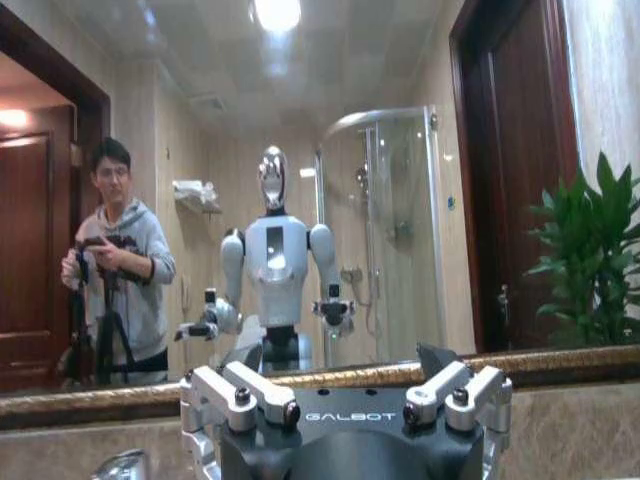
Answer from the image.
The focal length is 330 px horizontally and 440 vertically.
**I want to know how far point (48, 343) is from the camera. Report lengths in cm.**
171.7

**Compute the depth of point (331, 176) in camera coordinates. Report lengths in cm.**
279.1

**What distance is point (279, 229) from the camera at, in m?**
1.291

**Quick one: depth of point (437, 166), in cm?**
202.0

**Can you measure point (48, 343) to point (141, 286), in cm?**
69.0

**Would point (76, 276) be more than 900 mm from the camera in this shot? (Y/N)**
Y

